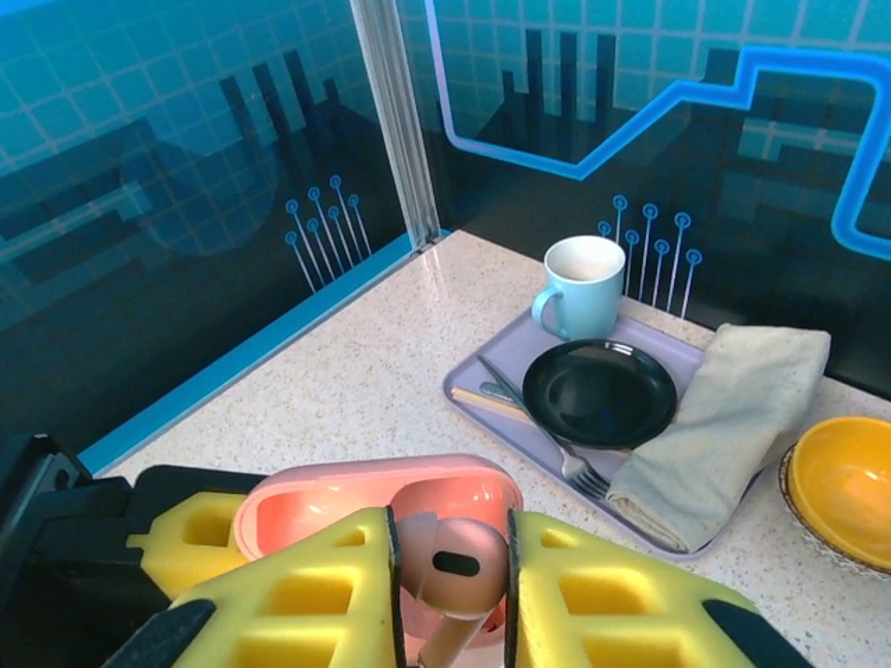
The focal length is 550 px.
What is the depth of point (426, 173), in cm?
82.5
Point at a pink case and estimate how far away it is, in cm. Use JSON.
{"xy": [301, 500], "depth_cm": 11.3}
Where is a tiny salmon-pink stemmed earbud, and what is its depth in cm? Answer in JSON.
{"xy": [455, 557], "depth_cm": 8.0}
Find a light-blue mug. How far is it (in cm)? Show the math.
Location: (582, 265)
Endpoints: (567, 340), (593, 236)
Size in the image = √((593 − 567)² + (340 − 236)²) = 107 px
True size ≈ 11.7 cm
Depth = focal length × true size ÷ size in the image = 550 × 11.7 ÷ 107 = 60.1 cm
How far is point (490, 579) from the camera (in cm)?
8.0
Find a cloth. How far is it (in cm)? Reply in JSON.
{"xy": [682, 483], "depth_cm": 45.6}
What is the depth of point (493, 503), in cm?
11.5
